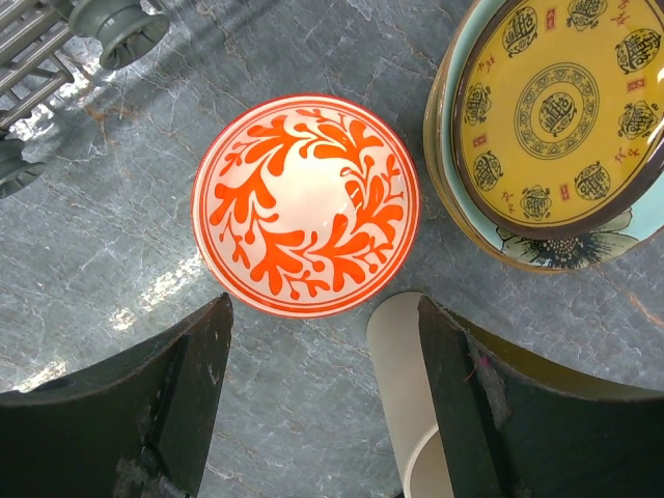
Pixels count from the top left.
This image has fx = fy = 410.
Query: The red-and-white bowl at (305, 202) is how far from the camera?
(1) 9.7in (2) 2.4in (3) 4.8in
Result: 1
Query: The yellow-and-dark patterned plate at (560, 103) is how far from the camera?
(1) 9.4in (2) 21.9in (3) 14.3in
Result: 1
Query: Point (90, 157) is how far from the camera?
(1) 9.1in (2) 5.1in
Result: 1
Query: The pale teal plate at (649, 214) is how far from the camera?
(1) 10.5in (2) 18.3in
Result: 1
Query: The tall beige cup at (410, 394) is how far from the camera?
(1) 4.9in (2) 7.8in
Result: 2
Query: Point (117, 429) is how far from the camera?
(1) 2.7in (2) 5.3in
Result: 1
